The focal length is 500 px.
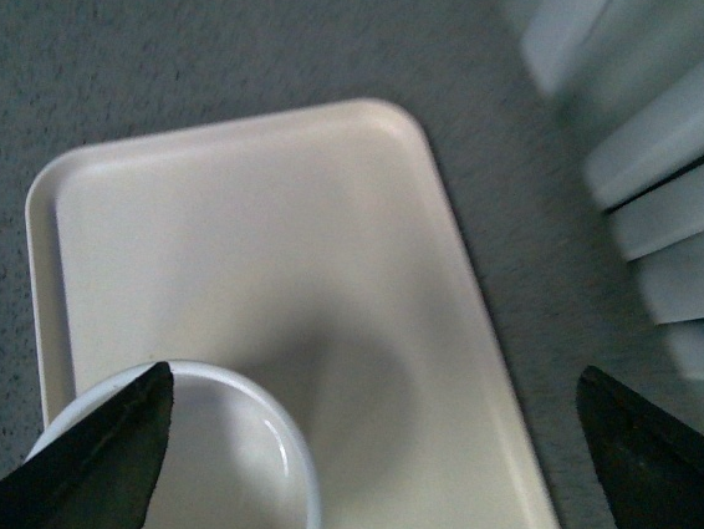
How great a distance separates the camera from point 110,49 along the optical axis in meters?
0.29

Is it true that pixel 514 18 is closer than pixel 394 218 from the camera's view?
No

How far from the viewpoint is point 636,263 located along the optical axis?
30.3cm

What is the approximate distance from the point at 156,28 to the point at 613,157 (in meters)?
0.29

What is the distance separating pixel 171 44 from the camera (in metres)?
0.30

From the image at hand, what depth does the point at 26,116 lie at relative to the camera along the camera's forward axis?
27.1 centimetres

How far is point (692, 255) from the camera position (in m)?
0.26

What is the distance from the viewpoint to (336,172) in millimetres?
290

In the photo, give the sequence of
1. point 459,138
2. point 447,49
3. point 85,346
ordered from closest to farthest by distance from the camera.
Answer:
point 85,346, point 459,138, point 447,49

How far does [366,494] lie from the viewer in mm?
237

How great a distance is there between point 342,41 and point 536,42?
129 mm

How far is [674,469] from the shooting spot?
3.00 inches

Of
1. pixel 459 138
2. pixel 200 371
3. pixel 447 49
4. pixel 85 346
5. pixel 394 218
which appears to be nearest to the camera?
pixel 200 371

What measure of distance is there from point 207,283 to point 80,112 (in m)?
0.13

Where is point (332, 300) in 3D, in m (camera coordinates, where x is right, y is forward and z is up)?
(-0.011, 0.265, -0.019)

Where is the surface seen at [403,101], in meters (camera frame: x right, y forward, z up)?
(0.032, 0.314, 0.103)

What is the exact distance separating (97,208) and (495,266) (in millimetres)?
223

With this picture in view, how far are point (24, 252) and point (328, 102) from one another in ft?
0.62

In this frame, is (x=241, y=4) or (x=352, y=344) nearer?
(x=352, y=344)

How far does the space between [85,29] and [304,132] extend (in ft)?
0.49

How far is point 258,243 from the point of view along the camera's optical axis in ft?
0.88

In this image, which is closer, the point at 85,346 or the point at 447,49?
the point at 85,346

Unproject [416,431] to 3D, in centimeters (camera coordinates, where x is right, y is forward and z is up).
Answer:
(3.2, 25.1, -8.4)
